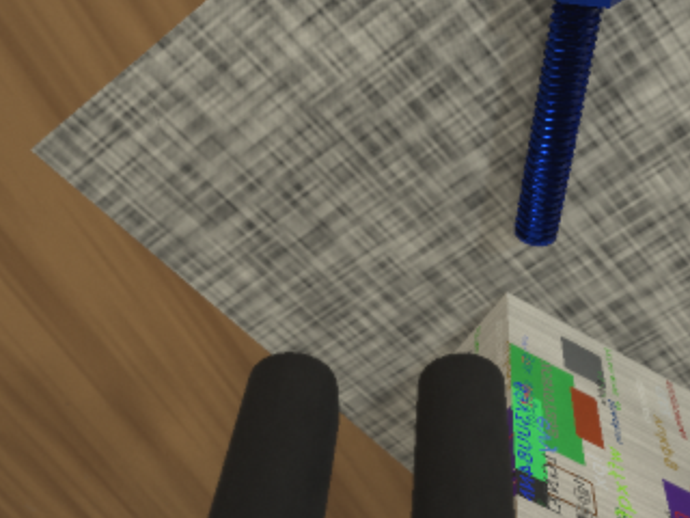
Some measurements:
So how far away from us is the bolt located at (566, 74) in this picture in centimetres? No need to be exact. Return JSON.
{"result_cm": 19}
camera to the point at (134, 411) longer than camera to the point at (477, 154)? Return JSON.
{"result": true}
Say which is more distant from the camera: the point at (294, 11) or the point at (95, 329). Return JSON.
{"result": "point at (95, 329)"}
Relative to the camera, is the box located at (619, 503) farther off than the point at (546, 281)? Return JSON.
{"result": false}
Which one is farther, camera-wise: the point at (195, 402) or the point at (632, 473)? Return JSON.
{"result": "point at (195, 402)"}
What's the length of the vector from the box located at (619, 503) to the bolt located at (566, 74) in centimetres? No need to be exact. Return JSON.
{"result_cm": 10}
